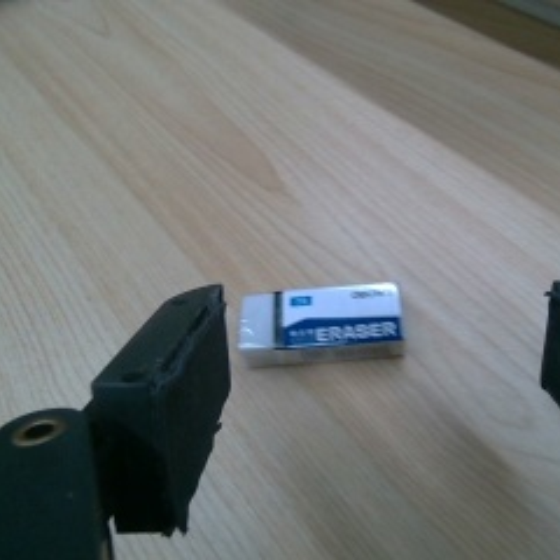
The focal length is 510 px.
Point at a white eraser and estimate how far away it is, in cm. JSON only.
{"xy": [337, 320], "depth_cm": 13.4}
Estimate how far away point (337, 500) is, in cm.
11.8
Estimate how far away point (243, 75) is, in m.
0.213
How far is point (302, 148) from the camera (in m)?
0.185
